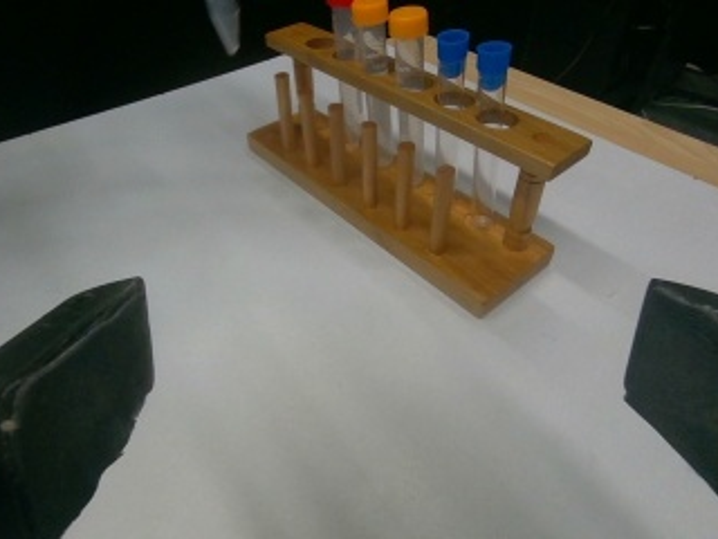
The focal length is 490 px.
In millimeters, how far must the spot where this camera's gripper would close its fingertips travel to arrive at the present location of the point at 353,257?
200

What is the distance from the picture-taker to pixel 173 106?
18.31 inches

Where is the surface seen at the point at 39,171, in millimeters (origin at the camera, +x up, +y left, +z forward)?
(80, 262, 386)

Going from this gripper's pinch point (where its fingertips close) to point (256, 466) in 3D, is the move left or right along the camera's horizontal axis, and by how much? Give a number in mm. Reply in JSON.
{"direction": "left", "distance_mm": 50}

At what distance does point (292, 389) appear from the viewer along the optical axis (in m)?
0.24

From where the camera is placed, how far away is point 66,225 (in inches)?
13.25

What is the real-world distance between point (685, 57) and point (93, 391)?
219.5 centimetres

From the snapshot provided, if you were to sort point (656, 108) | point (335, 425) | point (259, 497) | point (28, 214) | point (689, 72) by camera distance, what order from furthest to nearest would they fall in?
point (689, 72)
point (656, 108)
point (28, 214)
point (335, 425)
point (259, 497)

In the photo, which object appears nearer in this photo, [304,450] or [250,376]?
[304,450]

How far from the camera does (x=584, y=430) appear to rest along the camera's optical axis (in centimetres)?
22.9

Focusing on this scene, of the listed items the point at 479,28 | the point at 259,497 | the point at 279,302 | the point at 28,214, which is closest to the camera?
the point at 259,497

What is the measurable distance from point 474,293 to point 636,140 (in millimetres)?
287

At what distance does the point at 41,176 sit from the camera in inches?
15.00

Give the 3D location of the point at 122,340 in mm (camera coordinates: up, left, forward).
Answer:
(-11, 37, 75)

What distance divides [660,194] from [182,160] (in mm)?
364

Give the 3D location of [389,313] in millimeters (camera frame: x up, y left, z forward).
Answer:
(-25, -17, 278)

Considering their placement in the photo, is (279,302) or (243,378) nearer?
(243,378)

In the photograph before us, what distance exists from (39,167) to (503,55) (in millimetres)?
368

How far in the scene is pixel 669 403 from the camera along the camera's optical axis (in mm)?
78

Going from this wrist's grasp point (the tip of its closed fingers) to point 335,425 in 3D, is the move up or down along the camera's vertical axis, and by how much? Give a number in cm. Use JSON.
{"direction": "down", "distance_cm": 6.7}

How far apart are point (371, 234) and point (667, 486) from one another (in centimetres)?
20.0

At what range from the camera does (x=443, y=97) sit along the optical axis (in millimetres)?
283

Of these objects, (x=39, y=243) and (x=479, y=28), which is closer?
(x=39, y=243)

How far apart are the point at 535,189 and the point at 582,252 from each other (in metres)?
0.08

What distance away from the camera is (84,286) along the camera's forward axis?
294 mm

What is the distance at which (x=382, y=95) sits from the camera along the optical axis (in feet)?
0.97

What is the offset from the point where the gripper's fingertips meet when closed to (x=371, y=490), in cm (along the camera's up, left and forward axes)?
(-8.8, -0.1, 9.6)
